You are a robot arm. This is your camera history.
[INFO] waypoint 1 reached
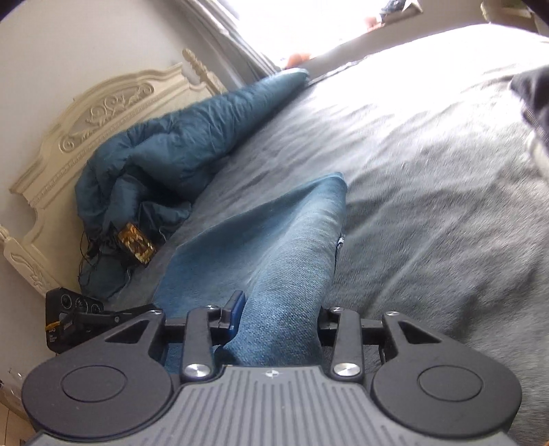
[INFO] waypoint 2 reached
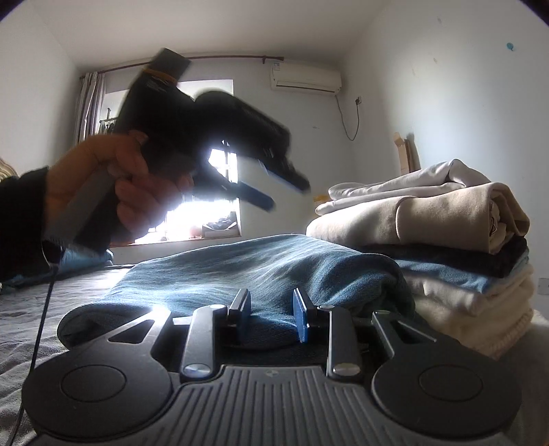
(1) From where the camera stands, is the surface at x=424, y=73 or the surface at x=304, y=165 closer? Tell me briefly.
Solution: The nearer one is the surface at x=424, y=73.
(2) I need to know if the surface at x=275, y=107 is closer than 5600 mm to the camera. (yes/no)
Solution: yes
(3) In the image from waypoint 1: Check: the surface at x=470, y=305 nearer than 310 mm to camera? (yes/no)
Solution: yes
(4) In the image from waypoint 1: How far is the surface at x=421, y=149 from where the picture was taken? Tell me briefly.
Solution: Somewhere near 333 mm.
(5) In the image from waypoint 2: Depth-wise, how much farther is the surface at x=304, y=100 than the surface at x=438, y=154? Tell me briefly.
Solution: By about 1053 mm.
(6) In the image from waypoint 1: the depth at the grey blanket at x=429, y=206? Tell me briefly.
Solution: 254 mm.
